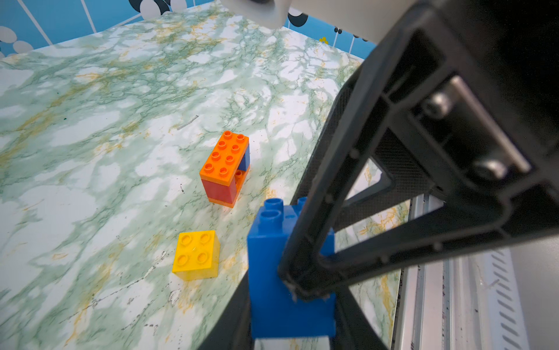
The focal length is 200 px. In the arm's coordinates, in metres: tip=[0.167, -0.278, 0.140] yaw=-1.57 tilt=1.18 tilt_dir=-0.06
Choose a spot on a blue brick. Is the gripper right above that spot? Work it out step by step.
Blue brick: pixel (272, 272)
Where the gripper would land: (288, 275)
Error right in the image ≈ -0.009 m
Error up in the image ≈ -0.005 m
Image right, in the arm's axes = (cos(yaw), sin(yaw)) = (cos(-1.57), sin(-1.57)) = (0.001, -1.000)
Image up, in the arm's axes = (-sin(yaw), cos(yaw)) = (1.000, 0.001)
Move = error right × image right + error up × image up = -0.009 × (0.001, -1.000) + (-0.005) × (1.000, 0.001) = (-0.005, 0.009) m
New position = tip + move = (0.167, -0.278) + (-0.005, 0.009) = (0.162, -0.269) m
Distance to move = √((-0.005)² + 0.009²) = 0.010 m
Lined up (within 0.02 m)? 0.010 < 0.02, so yes
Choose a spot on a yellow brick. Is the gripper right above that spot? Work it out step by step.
Yellow brick: pixel (197, 254)
Where the gripper would land: (288, 275)
Error right in the image ≈ -0.071 m
Error up in the image ≈ 0.035 m
Image right, in the arm's axes = (cos(yaw), sin(yaw)) = (cos(-1.57), sin(-1.57)) = (0.001, -1.000)
Image up, in the arm's axes = (-sin(yaw), cos(yaw)) = (1.000, 0.001)
Move = error right × image right + error up × image up = -0.071 × (0.001, -1.000) + 0.035 × (1.000, 0.001) = (0.035, 0.071) m
New position = tip + move = (0.167, -0.278) + (0.035, 0.071) = (0.202, -0.207) m
Distance to move = √(0.035² + 0.071²) = 0.079 m
Lined up (within 0.02 m)? 0.079 ≥ 0.02, so no
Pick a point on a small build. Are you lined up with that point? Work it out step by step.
Small build: pixel (225, 169)
Where the gripper would land: (288, 275)
Error right in the image ≈ -0.057 m
Error up in the image ≈ 0.109 m
Image right, in the arm's axes = (cos(yaw), sin(yaw)) = (cos(-1.57), sin(-1.57)) = (0.001, -1.000)
Image up, in the arm's axes = (-sin(yaw), cos(yaw)) = (1.000, 0.001)
Move = error right × image right + error up × image up = -0.057 × (0.001, -1.000) + 0.109 × (1.000, 0.001) = (0.109, 0.057) m
New position = tip + move = (0.167, -0.278) + (0.109, 0.057) = (0.276, -0.221) m
Distance to move = √(0.109² + 0.057²) = 0.123 m
Lined up (within 0.02 m)? 0.123 ≥ 0.02, so no
